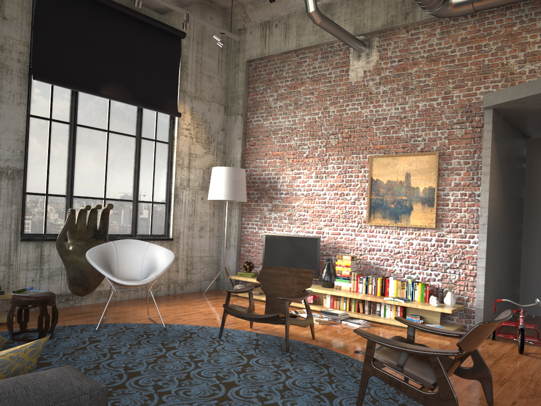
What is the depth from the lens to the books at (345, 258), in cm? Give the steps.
Edge pixels: (336, 257), (356, 258)
True span across the line of sight ≈ 31.6 cm
Span in the image = √((356 − 336)² + (258 − 257)²) = 20 px
Focal length ≈ 470 px
Distance from the camera = focal length × true span ÷ span in the image = 470 × 31.6 ÷ 20 = 742.6 cm
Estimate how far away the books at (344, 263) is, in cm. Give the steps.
Edge pixels: (336, 263), (356, 263)
True span across the line of sight ≈ 31.3 cm
Span in the image = 356 − 336 = 20 px
Distance from the camera = focal length × true span ÷ span in the image = 470 × 31.3 ÷ 20 = 735.5 cm
